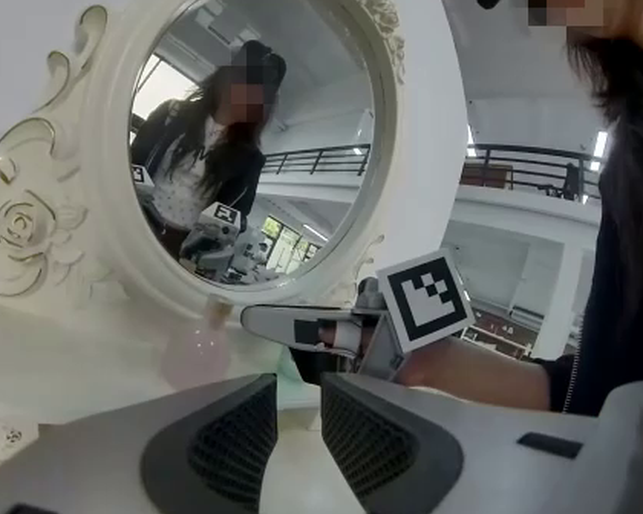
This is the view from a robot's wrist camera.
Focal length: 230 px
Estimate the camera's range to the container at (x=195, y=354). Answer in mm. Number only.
212
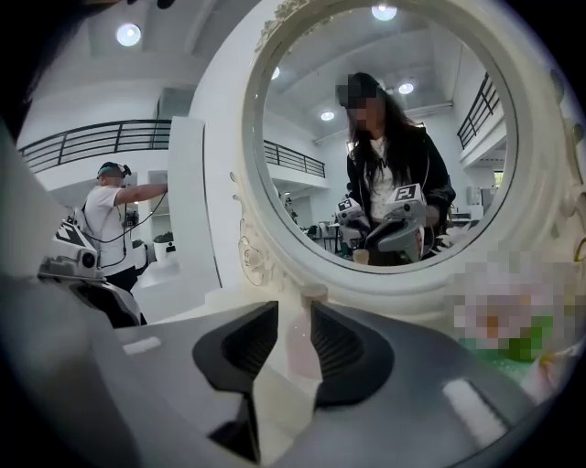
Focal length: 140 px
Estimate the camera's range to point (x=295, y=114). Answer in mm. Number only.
3781
